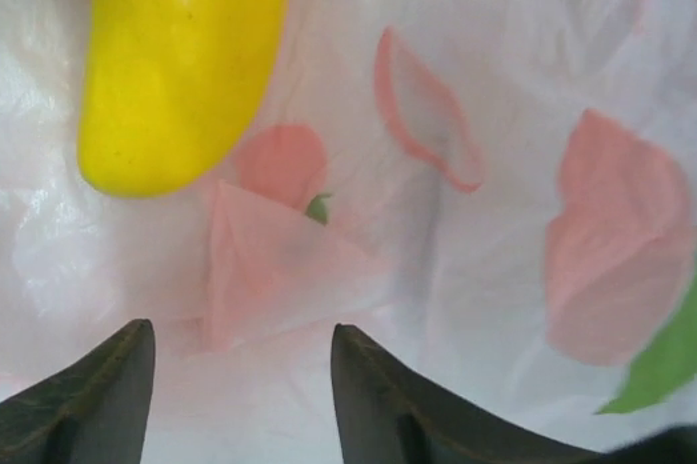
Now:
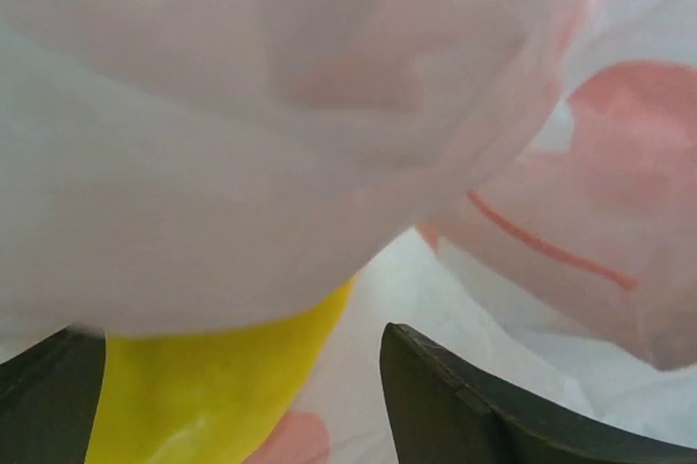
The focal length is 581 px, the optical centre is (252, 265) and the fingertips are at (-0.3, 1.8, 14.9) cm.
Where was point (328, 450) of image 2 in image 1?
[326, 160]
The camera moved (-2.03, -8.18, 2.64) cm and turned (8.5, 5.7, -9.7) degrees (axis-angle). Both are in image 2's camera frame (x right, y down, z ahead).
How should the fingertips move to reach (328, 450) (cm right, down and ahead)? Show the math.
Same point in image 1: (326, 160)
Lens distortion: small
Without the rotation = (326, 160) rotated by (-8.5, -5.7, 9.7) degrees = (276, 256)
Disparity in y = 256 - 450 = -194 px
Pixels from centre = 256 - 265 = -9 px
Depth = (focal length · move down - pixels from centre · move ahead) / disparity = (581 · (-8.18) - (-9) · 2.64) / (-194) = (-4752.58 - (-23.76)) / (-194) = -4728.82 / (-194) = 24.4 cm
Right of the camera = (x - centre x) · depth / focal length = (328 - 252) · 24.4 / 581 = 3.2 cm
Down from the camera = (y - centre y) · depth / focal length = (450 - 265) · 24.4 / 581 = 7.8 cm
From the fingertips = (right, down, depth) - fingertips = (3.2, 7.8, 24.4) - (-0.3, 1.8, 14.9) = (3.5, 6.0, 9.5) cm
Is that point where the fingertips would close? no
